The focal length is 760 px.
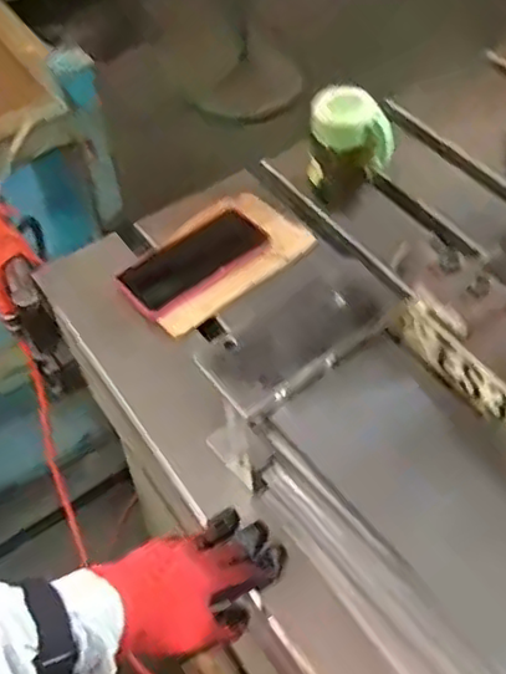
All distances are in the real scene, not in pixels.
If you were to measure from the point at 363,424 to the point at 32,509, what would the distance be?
1.311 m

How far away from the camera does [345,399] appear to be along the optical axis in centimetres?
61.7

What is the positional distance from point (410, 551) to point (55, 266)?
491 mm

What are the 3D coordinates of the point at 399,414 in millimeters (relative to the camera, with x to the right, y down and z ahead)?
(119, 63, 620)

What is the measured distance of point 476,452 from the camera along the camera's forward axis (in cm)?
61.6

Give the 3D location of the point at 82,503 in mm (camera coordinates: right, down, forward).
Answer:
(-376, 366, 1692)

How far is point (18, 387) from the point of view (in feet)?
4.186

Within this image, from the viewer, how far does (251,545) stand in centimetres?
62.3

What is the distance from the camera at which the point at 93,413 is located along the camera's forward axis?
1.690 metres

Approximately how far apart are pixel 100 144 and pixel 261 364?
62.9 centimetres

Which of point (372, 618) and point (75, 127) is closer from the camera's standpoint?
point (372, 618)

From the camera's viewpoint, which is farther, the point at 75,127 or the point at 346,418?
the point at 75,127

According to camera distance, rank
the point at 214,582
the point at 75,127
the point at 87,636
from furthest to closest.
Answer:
the point at 75,127 → the point at 214,582 → the point at 87,636

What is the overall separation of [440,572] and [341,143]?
0.445 m

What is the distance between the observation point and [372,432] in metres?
0.623

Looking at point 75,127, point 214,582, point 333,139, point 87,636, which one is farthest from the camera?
point 75,127

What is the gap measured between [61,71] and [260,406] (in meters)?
0.588

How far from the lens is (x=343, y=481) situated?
24.69 inches

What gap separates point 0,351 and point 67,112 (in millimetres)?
413

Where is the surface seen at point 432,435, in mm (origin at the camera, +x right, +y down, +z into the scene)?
(145, 80, 621)

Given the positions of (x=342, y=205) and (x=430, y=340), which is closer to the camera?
(x=430, y=340)

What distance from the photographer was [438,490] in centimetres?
62.3

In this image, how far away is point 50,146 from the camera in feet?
3.384
